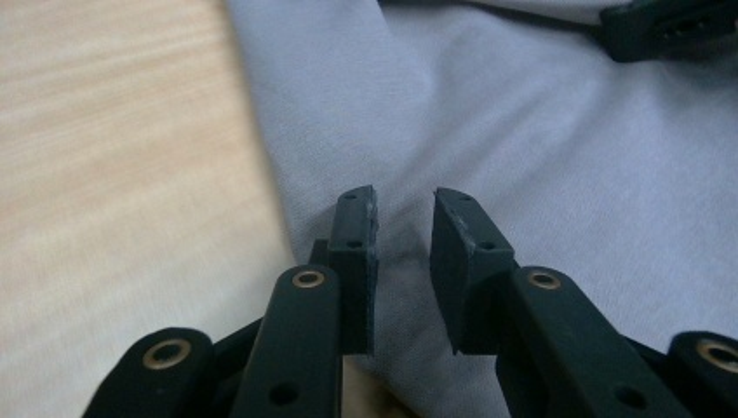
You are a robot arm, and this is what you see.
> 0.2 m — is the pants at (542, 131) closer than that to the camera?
yes
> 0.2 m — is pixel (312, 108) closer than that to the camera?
yes
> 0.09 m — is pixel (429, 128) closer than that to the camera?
no
